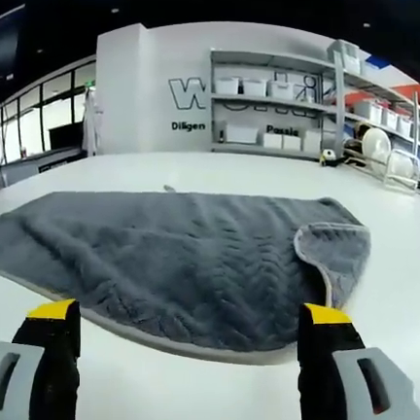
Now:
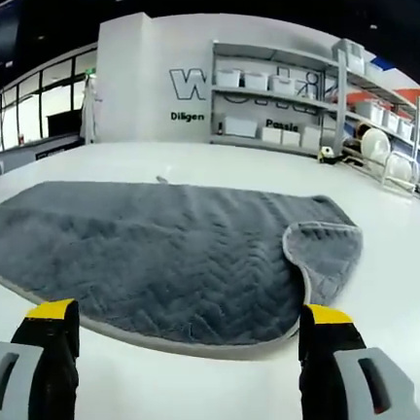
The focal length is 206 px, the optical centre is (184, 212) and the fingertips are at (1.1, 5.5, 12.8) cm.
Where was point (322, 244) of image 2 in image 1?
[332, 244]
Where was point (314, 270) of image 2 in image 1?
[328, 269]
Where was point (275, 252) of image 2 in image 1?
[287, 255]
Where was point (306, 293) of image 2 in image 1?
[327, 289]
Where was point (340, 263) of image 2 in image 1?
[351, 262]
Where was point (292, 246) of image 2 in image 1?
[304, 247]
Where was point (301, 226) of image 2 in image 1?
[311, 227]
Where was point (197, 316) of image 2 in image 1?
[224, 322]
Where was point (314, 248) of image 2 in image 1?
[325, 248]
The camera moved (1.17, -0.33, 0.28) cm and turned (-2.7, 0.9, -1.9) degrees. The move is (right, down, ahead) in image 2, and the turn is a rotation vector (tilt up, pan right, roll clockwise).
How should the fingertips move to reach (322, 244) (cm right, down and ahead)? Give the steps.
Same point in image 1: (332, 244)
Lens distortion: too large to triangulate
Depth by eye ≈ 21.6 cm
Right of the camera ≈ 17.4 cm
Down from the camera ≈ 4.1 cm
From the fingertips = (right, down, depth) − fingertips = (17.4, 4.1, 21.6) − (1.1, 5.5, 12.8) = (16.3, -1.4, 8.8) cm
Would the fingertips close on that exact spot? no
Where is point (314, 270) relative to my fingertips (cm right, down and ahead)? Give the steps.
Same point in image 1: (328, 269)
Lens distortion: too large to triangulate
Depth by eye ≈ 17.9 cm
Right of the camera ≈ 13.7 cm
Down from the camera ≈ 6.2 cm
From the fingertips = (right, down, depth) − fingertips = (13.7, 6.2, 17.9) − (1.1, 5.5, 12.8) = (12.6, 0.7, 5.1) cm
Would the fingertips close on that exact spot? no
